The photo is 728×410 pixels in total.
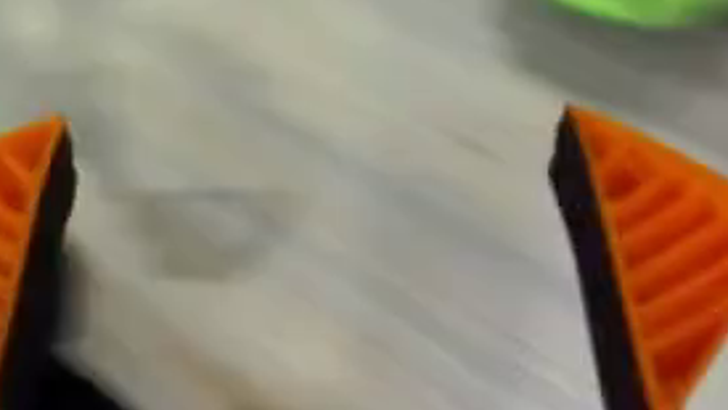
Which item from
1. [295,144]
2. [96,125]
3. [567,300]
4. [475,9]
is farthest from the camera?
[96,125]

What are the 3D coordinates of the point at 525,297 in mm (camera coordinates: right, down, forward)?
(56, 32, 352)

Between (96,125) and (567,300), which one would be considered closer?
(567,300)

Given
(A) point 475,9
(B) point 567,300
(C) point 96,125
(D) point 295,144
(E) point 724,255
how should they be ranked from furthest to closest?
(C) point 96,125, (D) point 295,144, (B) point 567,300, (A) point 475,9, (E) point 724,255

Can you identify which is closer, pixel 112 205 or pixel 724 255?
pixel 724 255

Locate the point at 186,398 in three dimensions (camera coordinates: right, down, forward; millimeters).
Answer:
(-88, 95, 487)

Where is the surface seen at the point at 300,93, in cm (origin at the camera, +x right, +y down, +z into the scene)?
(-2.5, -4.4, 37.6)

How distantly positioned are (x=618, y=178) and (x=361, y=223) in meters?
0.23

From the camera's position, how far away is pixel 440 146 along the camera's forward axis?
0.35 metres

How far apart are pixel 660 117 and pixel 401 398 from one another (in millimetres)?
167

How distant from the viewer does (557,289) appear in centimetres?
34.4

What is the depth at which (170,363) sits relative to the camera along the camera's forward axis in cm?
48.5

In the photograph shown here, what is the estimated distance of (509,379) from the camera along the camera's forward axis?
1.218 ft

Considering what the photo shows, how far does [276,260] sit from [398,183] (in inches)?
3.08

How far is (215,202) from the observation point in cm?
42.5

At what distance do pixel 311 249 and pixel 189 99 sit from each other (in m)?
0.08

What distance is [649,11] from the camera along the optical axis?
10.54 inches

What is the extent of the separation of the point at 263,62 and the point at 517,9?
113mm

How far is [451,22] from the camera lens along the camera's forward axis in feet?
1.07

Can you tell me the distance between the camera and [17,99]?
481 millimetres

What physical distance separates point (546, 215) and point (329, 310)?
0.11 metres

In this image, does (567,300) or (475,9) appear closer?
(475,9)

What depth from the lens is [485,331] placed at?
0.37 m
